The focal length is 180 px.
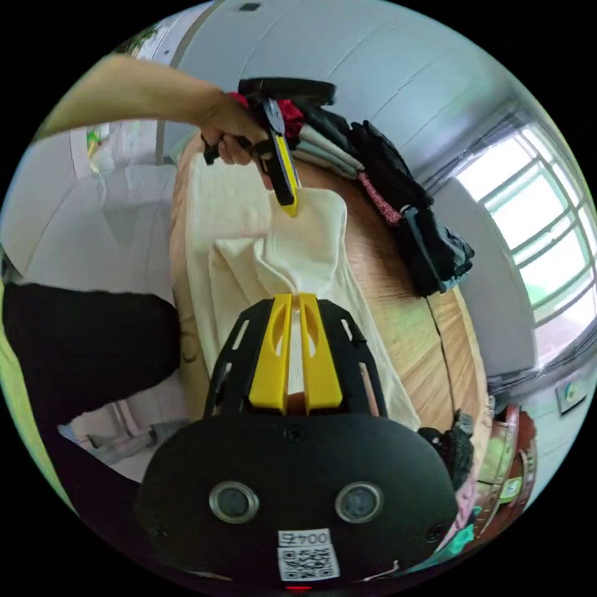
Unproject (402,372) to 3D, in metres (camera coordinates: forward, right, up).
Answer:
(0.462, 0.310, -0.204)

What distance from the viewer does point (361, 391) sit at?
0.206ft

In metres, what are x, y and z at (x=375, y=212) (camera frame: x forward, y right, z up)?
(0.792, 0.385, 0.480)

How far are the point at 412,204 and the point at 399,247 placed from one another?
234 millimetres

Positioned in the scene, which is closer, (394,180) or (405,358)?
(405,358)

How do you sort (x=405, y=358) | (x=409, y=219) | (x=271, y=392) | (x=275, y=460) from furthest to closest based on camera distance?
(x=409, y=219), (x=405, y=358), (x=271, y=392), (x=275, y=460)

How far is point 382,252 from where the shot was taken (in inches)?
25.83

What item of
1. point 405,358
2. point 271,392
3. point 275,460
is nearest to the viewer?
point 275,460

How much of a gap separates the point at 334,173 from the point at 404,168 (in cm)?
40.4

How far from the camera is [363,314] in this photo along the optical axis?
415mm

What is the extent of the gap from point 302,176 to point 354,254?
15.69 inches

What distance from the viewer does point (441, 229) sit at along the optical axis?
24.28 inches

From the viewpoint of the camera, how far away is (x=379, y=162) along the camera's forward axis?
0.690m

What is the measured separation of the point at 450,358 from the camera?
0.689 metres

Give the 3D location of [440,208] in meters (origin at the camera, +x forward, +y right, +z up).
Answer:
(1.723, 1.905, 1.323)

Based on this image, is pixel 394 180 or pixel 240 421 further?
pixel 394 180

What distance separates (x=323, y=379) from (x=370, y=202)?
103.5cm

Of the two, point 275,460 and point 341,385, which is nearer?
point 275,460

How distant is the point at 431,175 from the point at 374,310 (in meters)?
2.655

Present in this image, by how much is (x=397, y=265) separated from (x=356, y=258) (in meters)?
0.275

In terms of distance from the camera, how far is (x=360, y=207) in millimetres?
729

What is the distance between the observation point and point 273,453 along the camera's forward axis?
0.133 ft

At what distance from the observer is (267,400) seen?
61 millimetres
